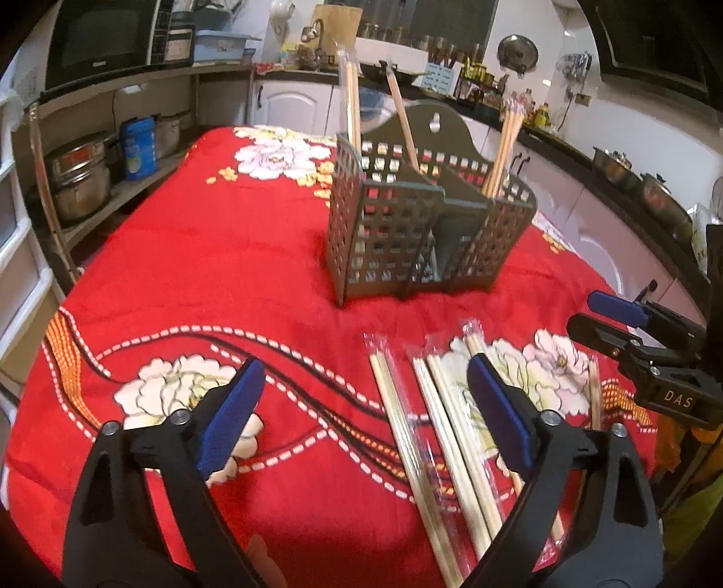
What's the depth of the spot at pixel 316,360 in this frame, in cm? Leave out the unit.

18.5

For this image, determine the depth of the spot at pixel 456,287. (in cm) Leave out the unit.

26.7

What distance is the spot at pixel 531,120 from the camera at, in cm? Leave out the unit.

123.8

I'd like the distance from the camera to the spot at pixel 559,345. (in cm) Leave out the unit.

23.9

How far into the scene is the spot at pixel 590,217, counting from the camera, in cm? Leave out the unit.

52.3

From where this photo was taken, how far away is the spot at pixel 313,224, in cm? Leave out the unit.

30.2

